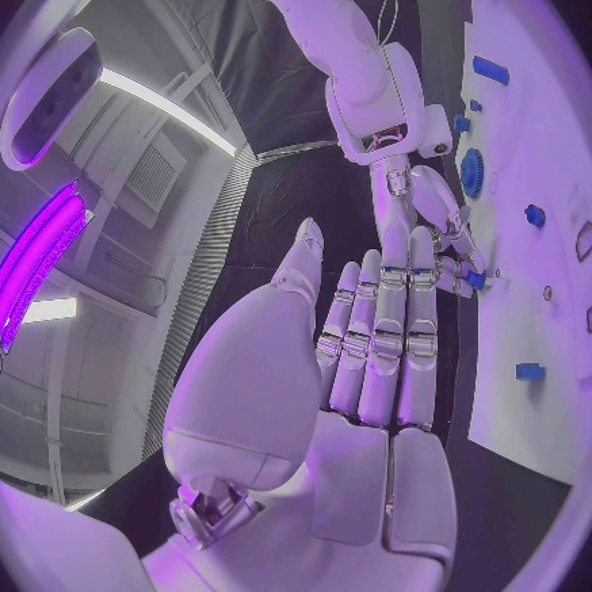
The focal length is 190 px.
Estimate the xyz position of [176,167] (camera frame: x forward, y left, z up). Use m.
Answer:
(1.716, 1.397, 1.237)

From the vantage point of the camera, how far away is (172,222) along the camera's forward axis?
175.3 centimetres

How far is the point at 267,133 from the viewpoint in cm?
111.9

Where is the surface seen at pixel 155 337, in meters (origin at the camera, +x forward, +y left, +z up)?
(1.425, 1.339, -0.309)

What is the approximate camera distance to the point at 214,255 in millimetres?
1270

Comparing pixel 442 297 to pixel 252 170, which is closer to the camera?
pixel 442 297

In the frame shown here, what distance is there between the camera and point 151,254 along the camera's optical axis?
1.652 meters

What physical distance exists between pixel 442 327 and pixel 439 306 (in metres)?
0.063

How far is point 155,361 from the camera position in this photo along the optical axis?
4.318 feet

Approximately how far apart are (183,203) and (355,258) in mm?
2008

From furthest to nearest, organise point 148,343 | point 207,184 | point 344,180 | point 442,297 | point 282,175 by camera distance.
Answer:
point 207,184, point 148,343, point 282,175, point 344,180, point 442,297

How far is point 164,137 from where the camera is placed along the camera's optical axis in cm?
147.7

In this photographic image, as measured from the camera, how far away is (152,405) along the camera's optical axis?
3.889 feet

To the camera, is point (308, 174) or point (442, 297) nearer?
point (442, 297)

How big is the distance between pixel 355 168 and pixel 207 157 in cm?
199.8

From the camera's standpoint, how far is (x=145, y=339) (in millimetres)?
1445

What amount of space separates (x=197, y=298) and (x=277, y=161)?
989mm

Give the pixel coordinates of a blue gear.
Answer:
(472, 172)
